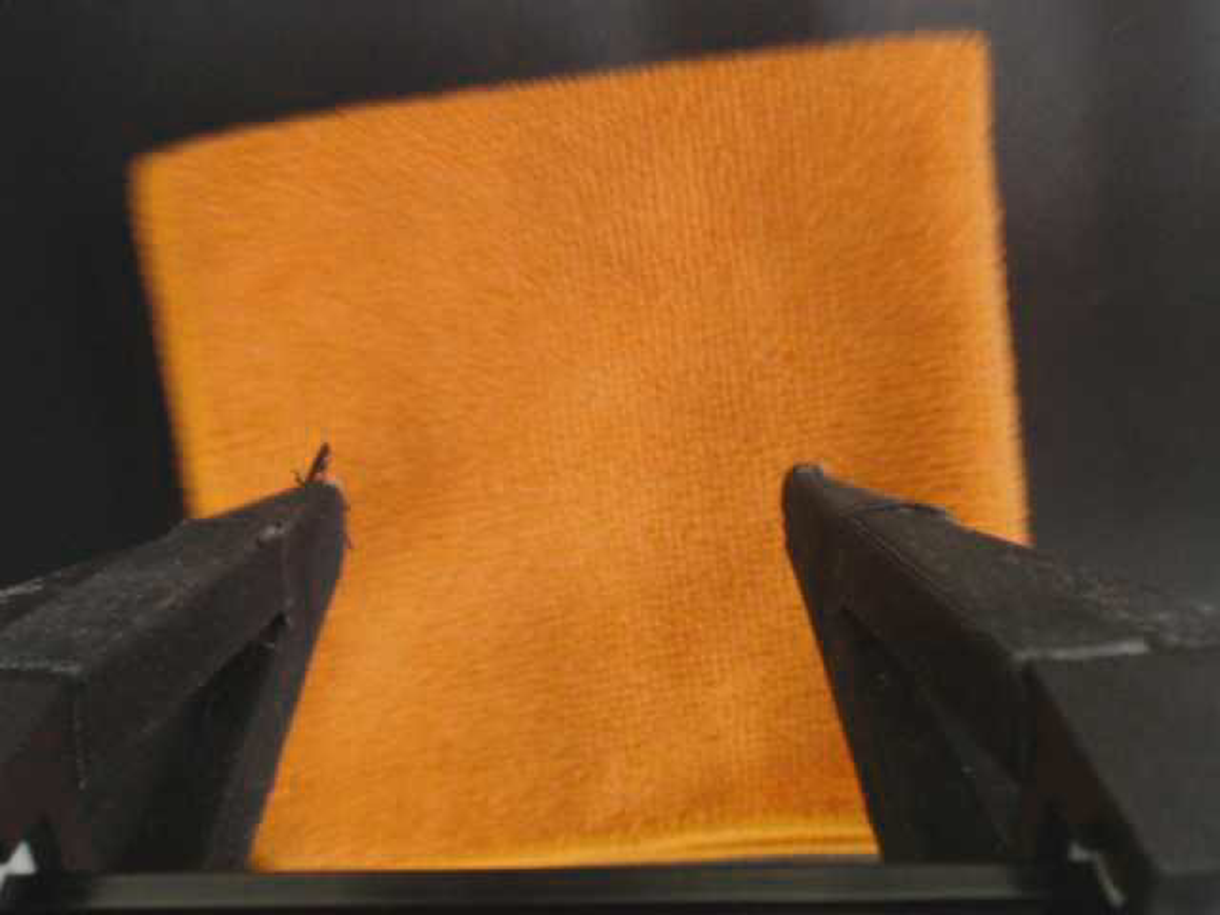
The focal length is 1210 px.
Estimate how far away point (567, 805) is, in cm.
21.6
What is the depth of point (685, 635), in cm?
21.5
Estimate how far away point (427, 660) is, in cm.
22.0
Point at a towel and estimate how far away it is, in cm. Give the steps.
Pixel: (565, 313)
Opposite edges: (189, 506), (1017, 434)
Size in pixels = sqrt((1017 - 189)^2 + (506 - 434)^2) = 831 px
Real size ≈ 15.0 cm
Distance from the camera = focal length * real size / size in pixels = 1210 * 15.0 / 831 = 21.8 cm
